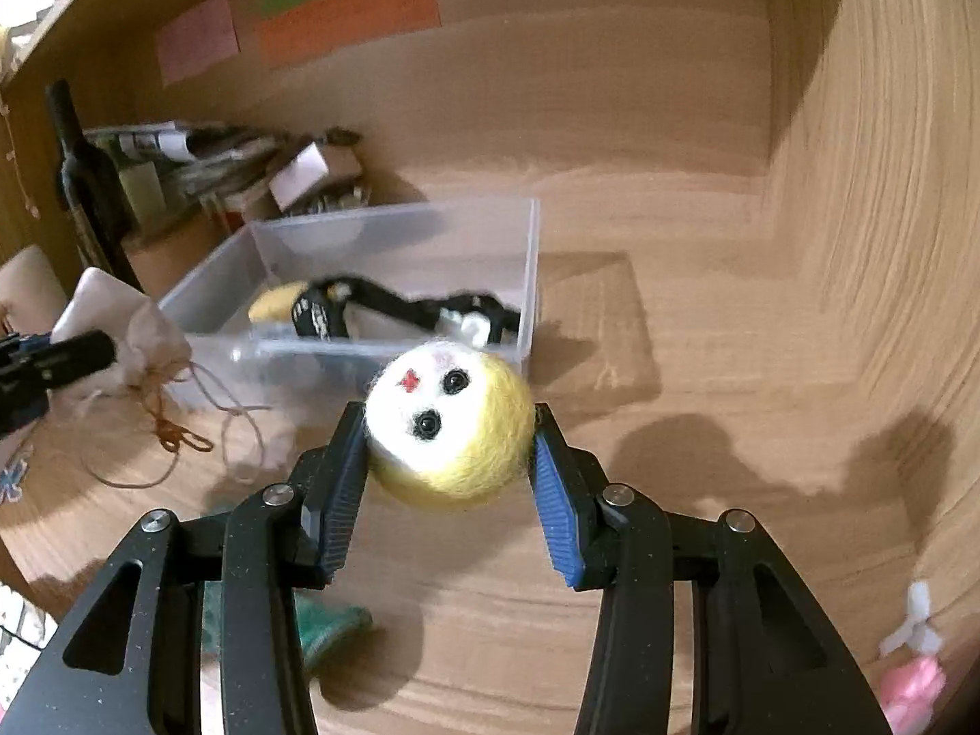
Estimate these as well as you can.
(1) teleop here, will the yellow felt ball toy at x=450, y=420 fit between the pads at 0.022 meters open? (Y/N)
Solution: N.
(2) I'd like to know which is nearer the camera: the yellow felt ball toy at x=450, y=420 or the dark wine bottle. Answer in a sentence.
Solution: Weighing the yellow felt ball toy at x=450, y=420 against the dark wine bottle for camera distance, the nearer is the yellow felt ball toy.
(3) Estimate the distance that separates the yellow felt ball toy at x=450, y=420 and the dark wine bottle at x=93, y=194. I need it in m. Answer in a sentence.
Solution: Measured in 3D, the distance from the yellow felt ball toy at x=450, y=420 to the dark wine bottle at x=93, y=194 is 0.404 meters.
